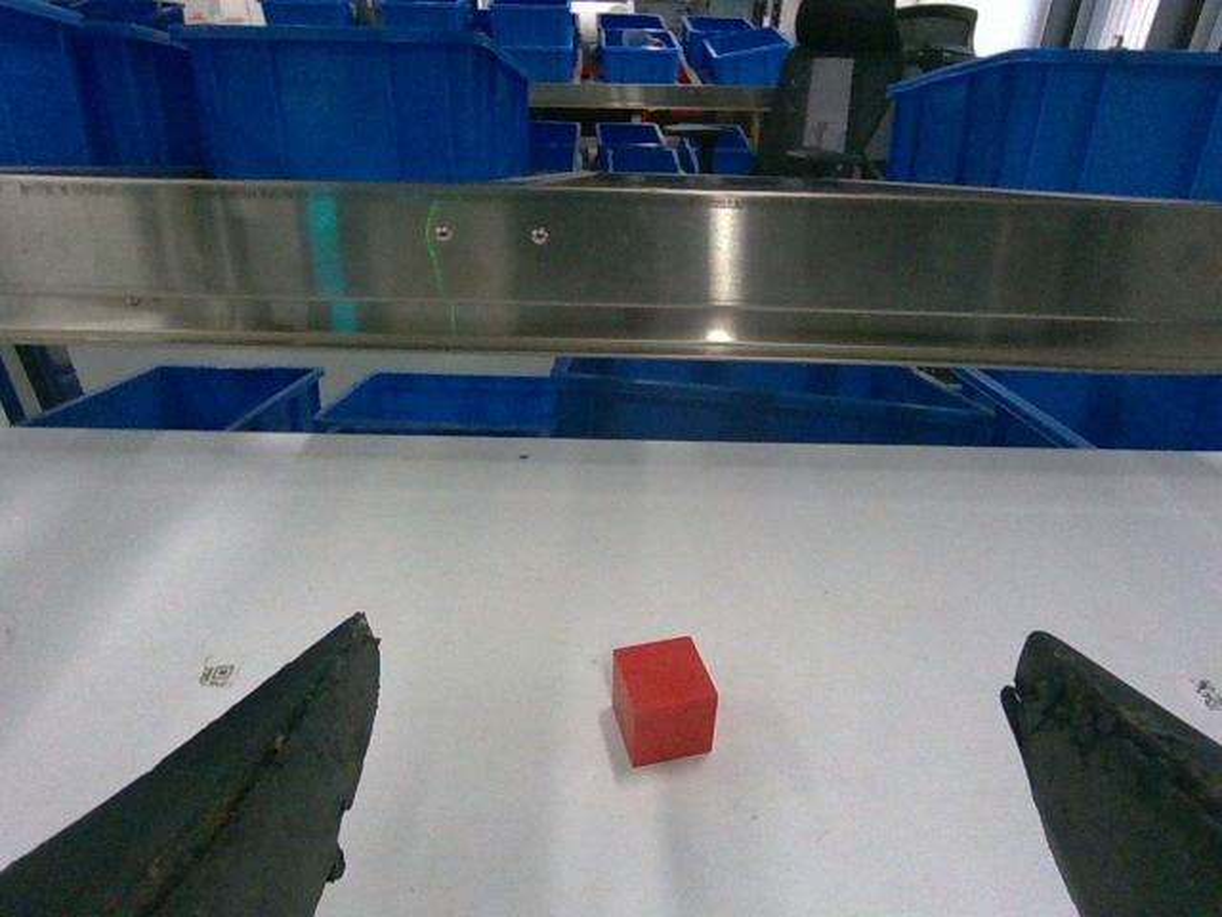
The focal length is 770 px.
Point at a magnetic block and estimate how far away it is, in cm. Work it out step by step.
Pixel: (667, 702)
Endpoints: (654, 643), (677, 759)
Size in pixels = √((677 − 654)² + (759 − 643)²) = 118 px
Physical size ≈ 4.7 cm
Distance from the camera = focal length × physical size ÷ size in pixels = 770 × 4.7 ÷ 118 = 30.7 cm
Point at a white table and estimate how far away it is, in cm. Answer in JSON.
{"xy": [917, 554], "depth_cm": 44.5}
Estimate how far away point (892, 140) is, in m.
1.203
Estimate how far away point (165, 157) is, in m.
0.918
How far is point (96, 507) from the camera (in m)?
0.465
